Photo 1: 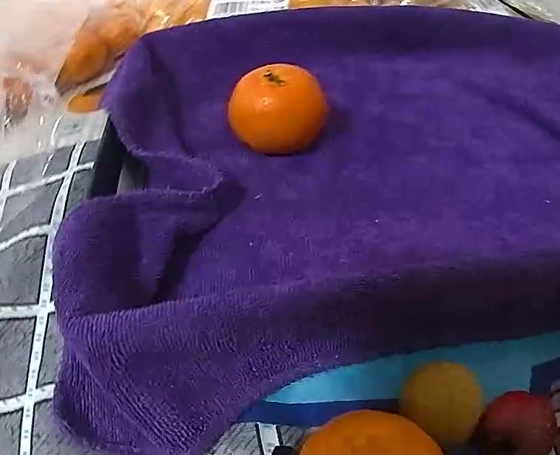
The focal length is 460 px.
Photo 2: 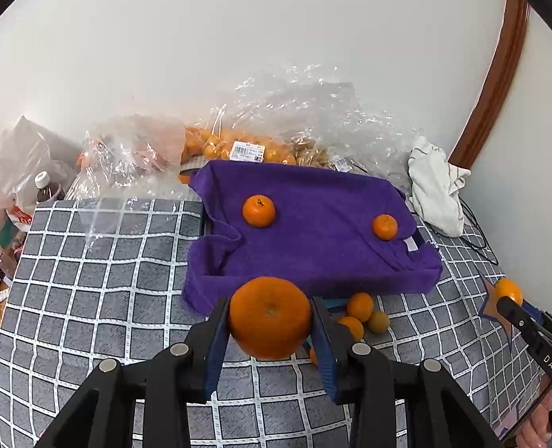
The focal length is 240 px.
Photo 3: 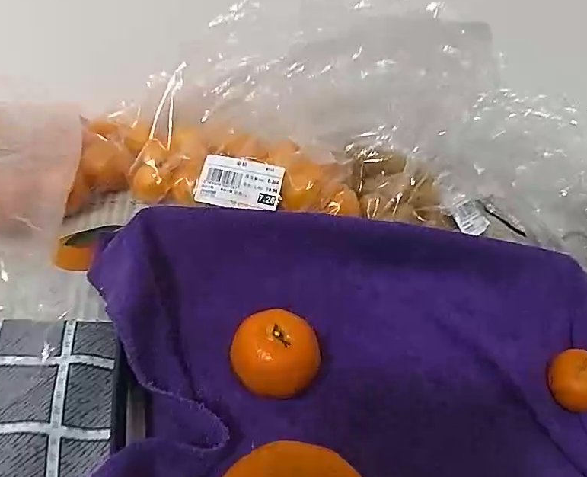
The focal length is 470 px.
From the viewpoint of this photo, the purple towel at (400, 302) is 29.3 cm away.
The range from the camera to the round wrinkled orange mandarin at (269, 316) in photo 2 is 9.8 cm.
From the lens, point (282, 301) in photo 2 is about 10.3 cm away.
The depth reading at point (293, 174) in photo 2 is 38.8 cm.
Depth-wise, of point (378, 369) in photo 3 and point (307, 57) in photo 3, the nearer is point (378, 369) in photo 3.
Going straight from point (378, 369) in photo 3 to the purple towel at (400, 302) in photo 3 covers 6.1 cm.
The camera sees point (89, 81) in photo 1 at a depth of 30.9 cm.
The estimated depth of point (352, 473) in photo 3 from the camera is 10.0 cm.
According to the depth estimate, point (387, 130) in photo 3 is 37.9 cm from the camera.
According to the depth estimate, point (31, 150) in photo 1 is 23.5 cm from the camera.
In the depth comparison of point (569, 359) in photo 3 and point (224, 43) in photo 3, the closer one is point (569, 359) in photo 3.
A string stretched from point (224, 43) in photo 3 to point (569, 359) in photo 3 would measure 32.0 cm.
